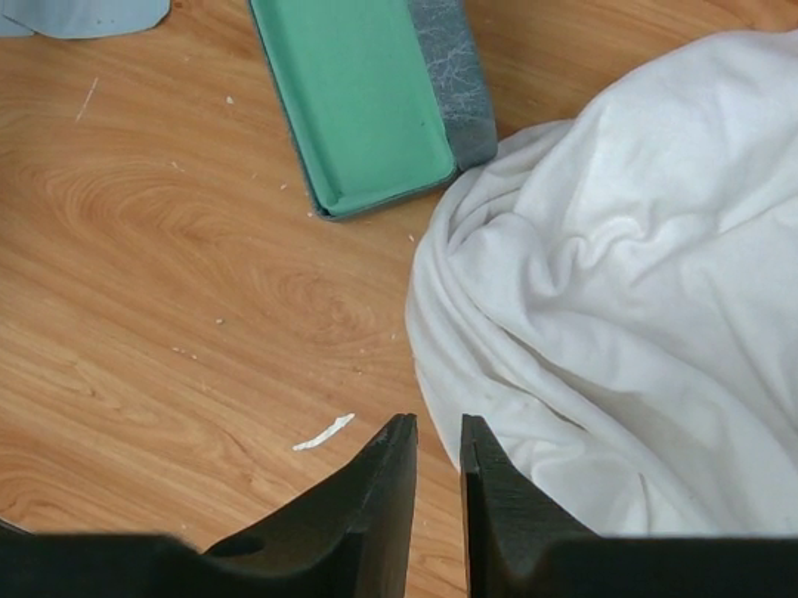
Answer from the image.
fingers to the small white scrap seen at column 345, row 420 forward along the tool axis (m) = 0.087
the white cloth seen at column 710, row 299 lateral offset from the gripper axis (m) = right 0.110
the small white scrap seen at column 345, row 420 side relative to gripper (left/right) = left
forward gripper travel left to the white cloth seen at column 710, row 299 (m) = 0.108
